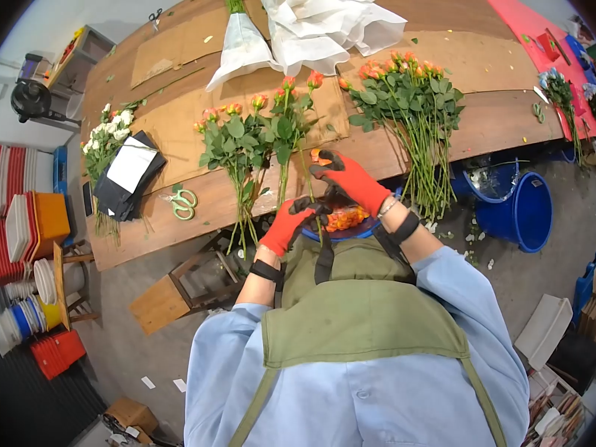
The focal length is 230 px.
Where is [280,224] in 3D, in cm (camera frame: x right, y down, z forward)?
(-3.4, 0.1, 45.6)

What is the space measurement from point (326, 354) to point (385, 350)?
0.068m

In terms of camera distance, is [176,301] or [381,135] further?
[176,301]

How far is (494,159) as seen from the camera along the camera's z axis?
0.851 metres

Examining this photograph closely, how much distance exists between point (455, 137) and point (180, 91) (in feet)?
3.083

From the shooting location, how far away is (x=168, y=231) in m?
0.671

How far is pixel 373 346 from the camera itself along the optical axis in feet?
0.753

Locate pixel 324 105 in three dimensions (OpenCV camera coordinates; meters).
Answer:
(0.076, -0.340, 0.594)

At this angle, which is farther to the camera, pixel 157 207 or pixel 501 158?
pixel 501 158

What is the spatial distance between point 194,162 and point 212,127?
12.5cm

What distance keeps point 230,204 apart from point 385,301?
0.510 m

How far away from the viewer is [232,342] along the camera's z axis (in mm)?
331

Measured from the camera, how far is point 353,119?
0.598 m

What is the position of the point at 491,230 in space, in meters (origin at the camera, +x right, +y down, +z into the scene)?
(1.344, 0.040, 1.170)

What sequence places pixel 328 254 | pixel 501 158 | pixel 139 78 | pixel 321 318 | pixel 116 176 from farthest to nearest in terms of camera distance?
1. pixel 501 158
2. pixel 139 78
3. pixel 116 176
4. pixel 328 254
5. pixel 321 318

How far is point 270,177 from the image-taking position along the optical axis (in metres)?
0.639

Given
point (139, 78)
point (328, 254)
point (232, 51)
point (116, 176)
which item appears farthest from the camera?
point (139, 78)

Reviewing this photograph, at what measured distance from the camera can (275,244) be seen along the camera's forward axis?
17.78 inches

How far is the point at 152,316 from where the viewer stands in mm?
822

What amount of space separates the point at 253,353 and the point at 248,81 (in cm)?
72.7

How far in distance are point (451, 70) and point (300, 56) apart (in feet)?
1.772

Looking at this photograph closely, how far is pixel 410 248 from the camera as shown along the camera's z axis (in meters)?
0.354

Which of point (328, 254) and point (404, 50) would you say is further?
point (404, 50)
